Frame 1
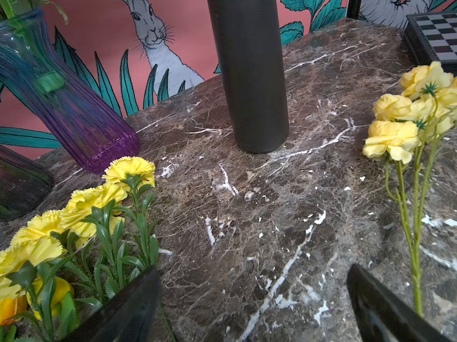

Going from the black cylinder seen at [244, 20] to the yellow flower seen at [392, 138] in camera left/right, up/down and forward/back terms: 0.186 m to the right, 0.109 m down and 0.043 m forward.
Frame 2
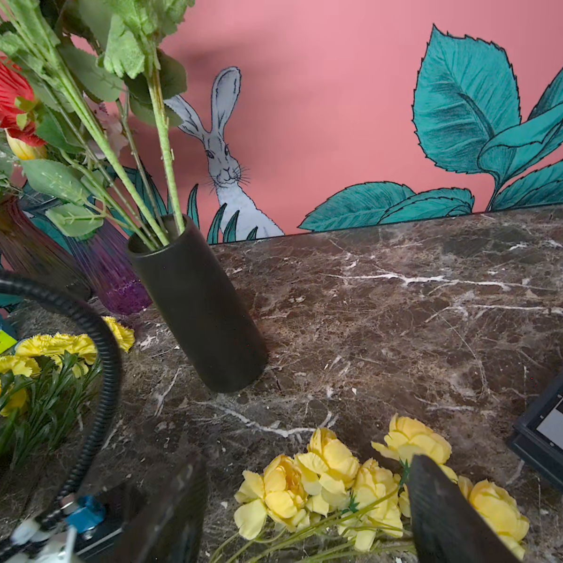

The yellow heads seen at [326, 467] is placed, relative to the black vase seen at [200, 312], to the right in this shot.
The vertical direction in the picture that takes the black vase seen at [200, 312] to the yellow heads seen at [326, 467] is down.
